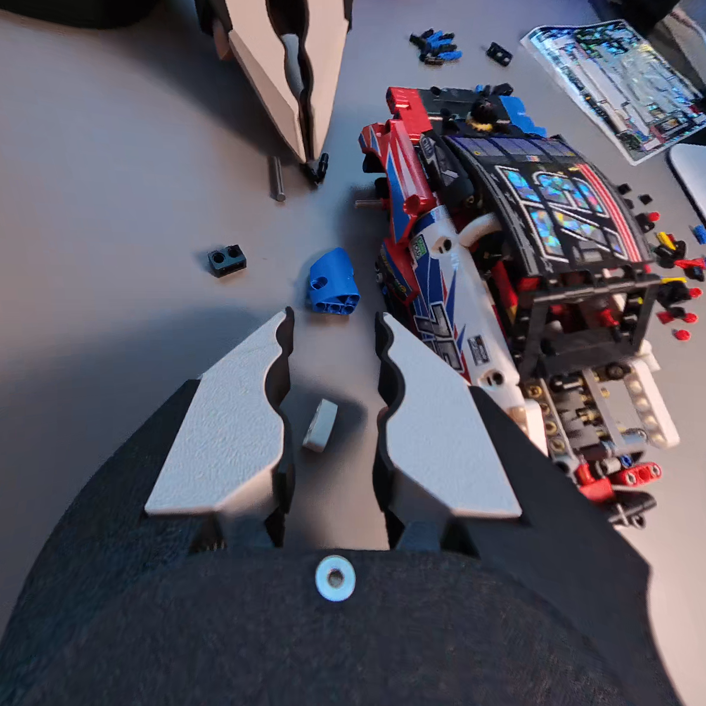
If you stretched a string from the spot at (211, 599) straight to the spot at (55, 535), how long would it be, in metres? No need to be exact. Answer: Approximately 0.04 m
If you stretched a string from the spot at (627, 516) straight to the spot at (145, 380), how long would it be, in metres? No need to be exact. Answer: Approximately 0.22 m
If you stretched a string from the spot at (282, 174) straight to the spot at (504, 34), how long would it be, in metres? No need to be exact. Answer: Approximately 0.30 m
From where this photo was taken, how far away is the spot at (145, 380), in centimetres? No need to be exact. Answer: Approximately 14 cm
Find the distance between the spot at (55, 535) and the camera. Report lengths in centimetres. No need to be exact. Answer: Approximately 6 cm
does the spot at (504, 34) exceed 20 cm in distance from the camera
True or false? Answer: True
